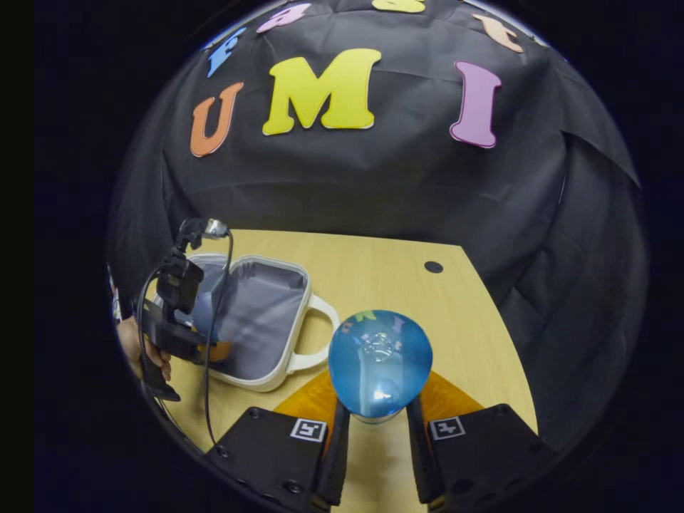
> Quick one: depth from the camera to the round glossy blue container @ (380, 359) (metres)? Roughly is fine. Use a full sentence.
Relative to the camera, the round glossy blue container @ (380, 359) sits at a depth of 0.08 metres.
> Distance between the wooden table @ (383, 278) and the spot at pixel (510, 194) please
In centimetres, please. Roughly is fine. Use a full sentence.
Going straight from the wooden table @ (383, 278) to the spot at pixel (510, 194) covers 56 centimetres.
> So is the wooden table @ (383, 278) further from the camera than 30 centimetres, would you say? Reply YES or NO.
YES
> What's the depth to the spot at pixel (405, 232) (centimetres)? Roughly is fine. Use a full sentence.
Seen from the camera, the spot at pixel (405, 232) lies at a depth of 76 centimetres.
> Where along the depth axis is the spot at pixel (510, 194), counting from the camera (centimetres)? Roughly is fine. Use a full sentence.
The z-distance from the camera to the spot at pixel (510, 194) is 62 centimetres.
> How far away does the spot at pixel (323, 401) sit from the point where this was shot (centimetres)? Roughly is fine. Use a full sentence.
In camera coordinates, the spot at pixel (323, 401) has a depth of 9 centimetres.
